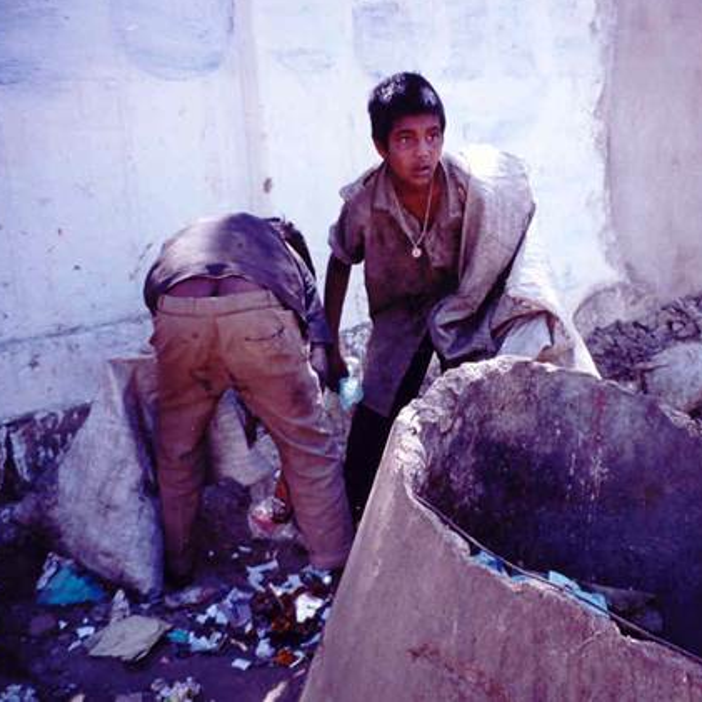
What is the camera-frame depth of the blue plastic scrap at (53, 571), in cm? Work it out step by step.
Opposite edges: (36, 591), (69, 559)
True size across the view: about 16.7 cm
Size in pixels = sqrt((69 - 36)^2 + (591 - 559)^2) = 46 px
Focal length: about 910 px
Distance = focal length * true size / size in pixels = 910 * 16.7 / 46 = 330.4 cm
